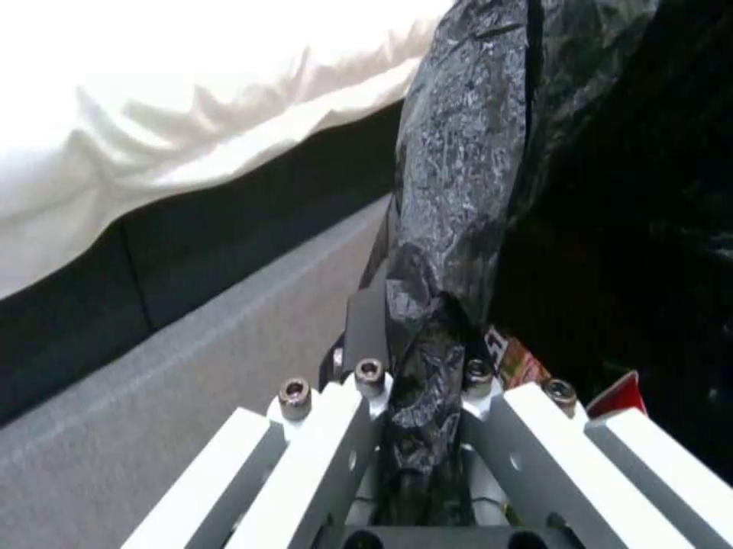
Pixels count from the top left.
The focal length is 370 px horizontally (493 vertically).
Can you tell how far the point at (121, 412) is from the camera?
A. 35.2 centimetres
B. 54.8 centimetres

A. 35.2 centimetres

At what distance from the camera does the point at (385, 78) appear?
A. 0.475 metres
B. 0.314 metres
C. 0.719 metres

A. 0.475 metres

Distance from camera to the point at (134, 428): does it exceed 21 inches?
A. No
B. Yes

A. No

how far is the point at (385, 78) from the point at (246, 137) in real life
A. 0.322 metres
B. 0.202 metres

B. 0.202 metres

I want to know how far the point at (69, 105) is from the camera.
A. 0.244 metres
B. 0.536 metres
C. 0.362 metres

A. 0.244 metres

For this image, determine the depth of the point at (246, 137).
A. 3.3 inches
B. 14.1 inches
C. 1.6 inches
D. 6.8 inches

B. 14.1 inches

